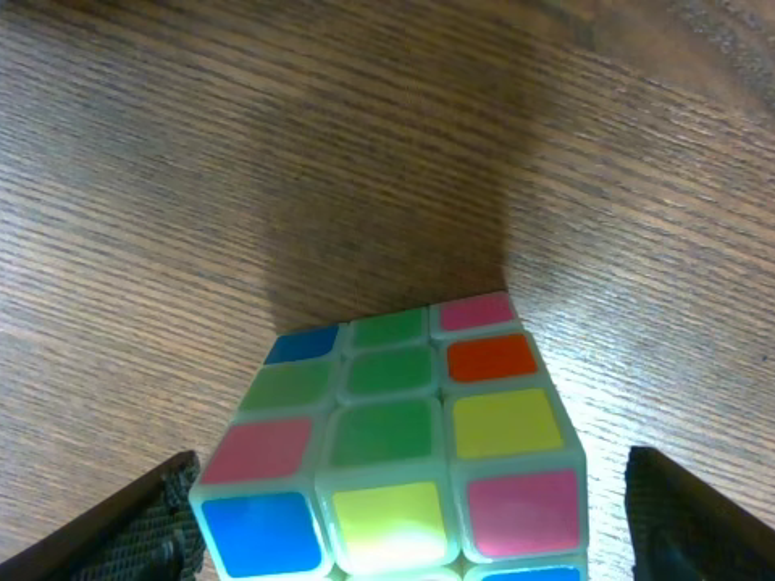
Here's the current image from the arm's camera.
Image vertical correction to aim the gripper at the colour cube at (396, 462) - Up.
